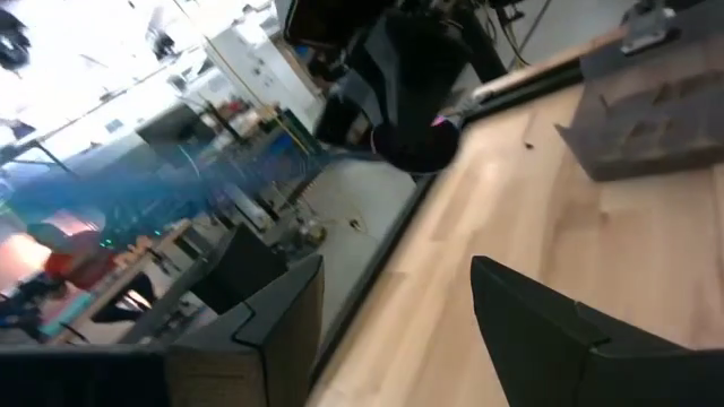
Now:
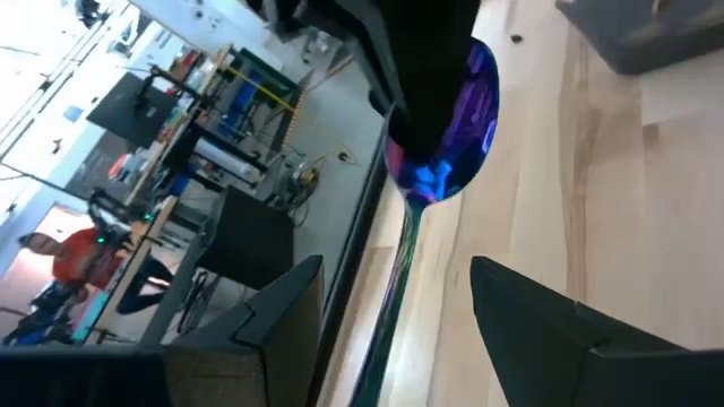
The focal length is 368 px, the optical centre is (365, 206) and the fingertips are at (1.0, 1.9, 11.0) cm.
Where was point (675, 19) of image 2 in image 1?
[630, 153]
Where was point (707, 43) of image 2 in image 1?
[646, 171]
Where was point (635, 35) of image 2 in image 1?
[605, 158]
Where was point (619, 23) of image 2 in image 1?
[597, 149]
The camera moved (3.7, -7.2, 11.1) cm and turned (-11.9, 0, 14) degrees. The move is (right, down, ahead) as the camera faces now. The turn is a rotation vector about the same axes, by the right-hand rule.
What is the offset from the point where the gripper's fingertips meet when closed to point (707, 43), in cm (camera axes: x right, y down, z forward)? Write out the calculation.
Same point in image 1: (646, 171)
Lens distortion: small
Without the rotation = (646, 171) rotated by (11.9, 0, -14) degrees = (636, 19)
Disparity in x = 636 - 707 = -71 px
Pixels from centre = 636 - 365 = 271 px
Depth = (focal length × move right - pixels from centre × move ahead) / disparity = (368 × 3.7 - 271 × 11.1) / (-71) = (1361.6 - 3008.1) / (-71) = -1646.5 / (-71) = 23.2 cm
Right of the camera ≈ 21.8 cm
Down from the camera ≈ -10.4 cm
From the fingertips = (right, down, depth) - fingertips = (21.8, -10.4, 23.2) - (1.0, 1.9, 11.0) = (20.8, -12.3, 12.2) cm
Between the fingers? no
